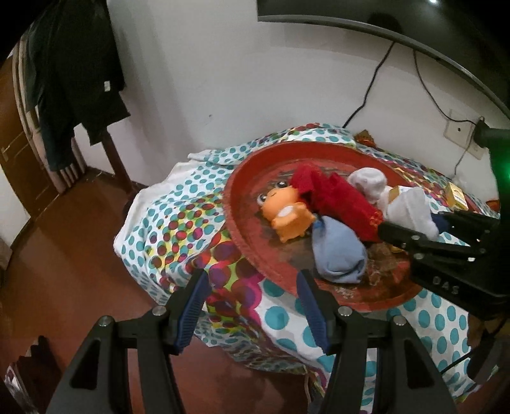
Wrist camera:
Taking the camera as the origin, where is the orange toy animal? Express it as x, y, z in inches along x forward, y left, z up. (8.2, -1.6, 0.2)
